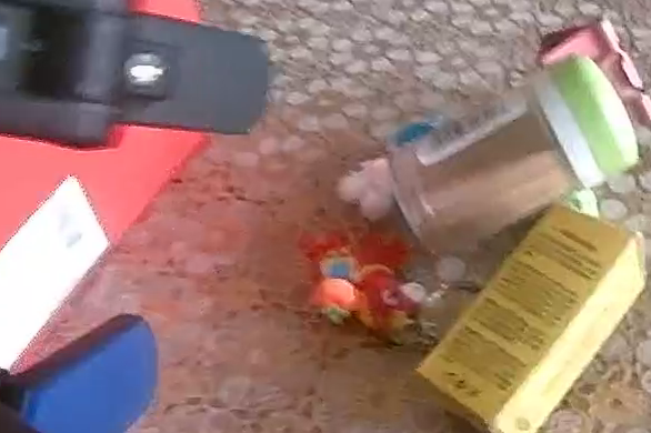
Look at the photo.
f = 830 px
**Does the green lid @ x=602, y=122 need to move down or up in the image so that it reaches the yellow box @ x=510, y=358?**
down

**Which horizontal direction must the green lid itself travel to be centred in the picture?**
left

